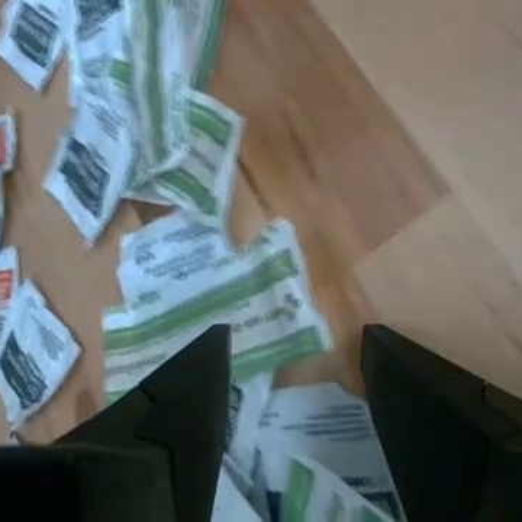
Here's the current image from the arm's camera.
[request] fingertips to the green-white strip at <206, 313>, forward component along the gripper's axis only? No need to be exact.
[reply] 3 centimetres.
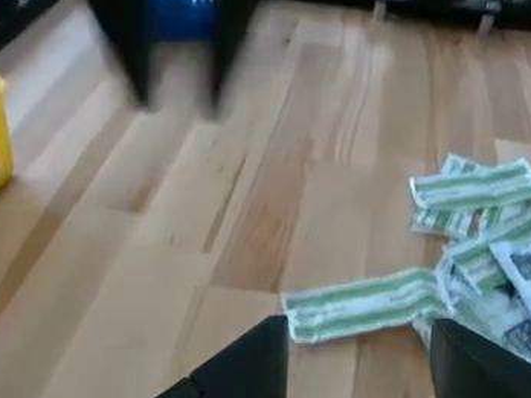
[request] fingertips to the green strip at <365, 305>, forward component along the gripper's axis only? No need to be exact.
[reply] 14 centimetres.
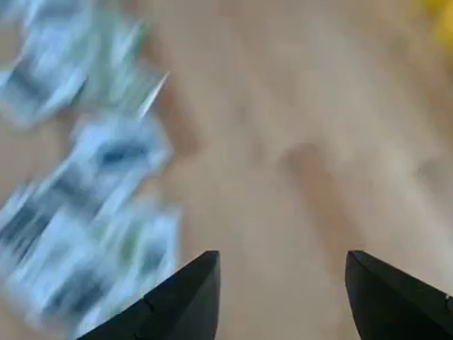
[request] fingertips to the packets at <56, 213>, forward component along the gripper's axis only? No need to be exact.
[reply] 11 centimetres.
